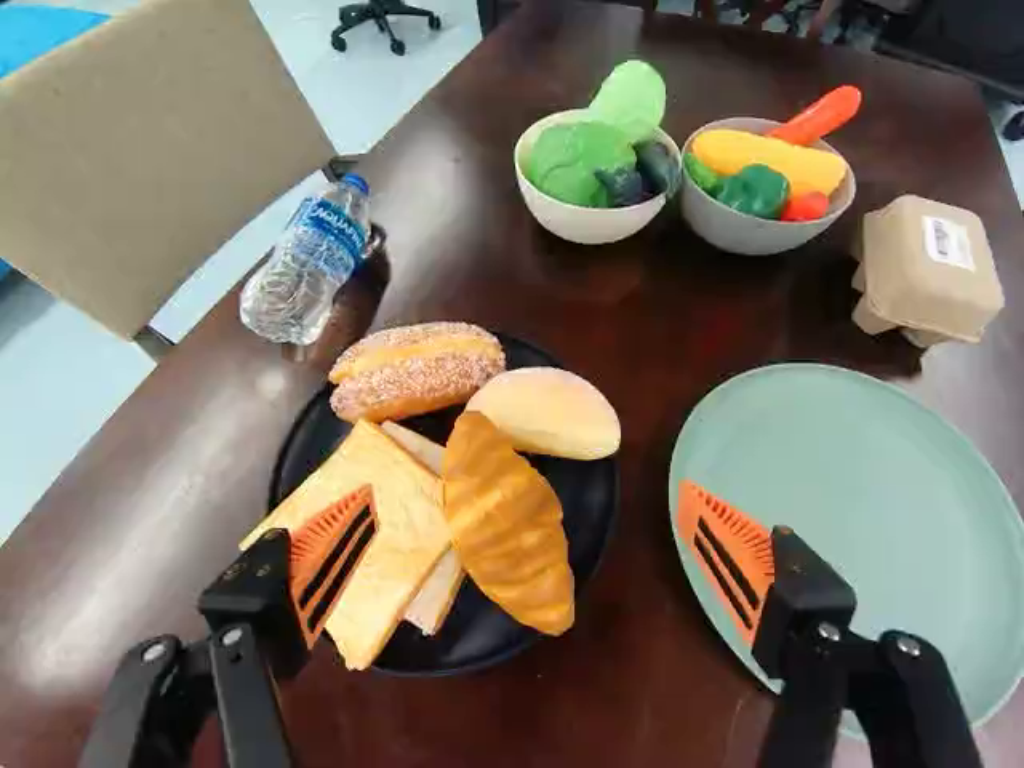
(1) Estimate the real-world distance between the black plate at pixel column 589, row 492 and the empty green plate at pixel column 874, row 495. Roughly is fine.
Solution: 22 centimeters
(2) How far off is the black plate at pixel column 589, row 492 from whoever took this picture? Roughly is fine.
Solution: 28 centimeters
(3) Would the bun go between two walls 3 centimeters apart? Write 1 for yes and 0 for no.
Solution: 0
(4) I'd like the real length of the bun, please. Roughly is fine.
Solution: 11 centimeters
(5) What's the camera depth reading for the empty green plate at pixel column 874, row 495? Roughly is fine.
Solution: 28 centimeters
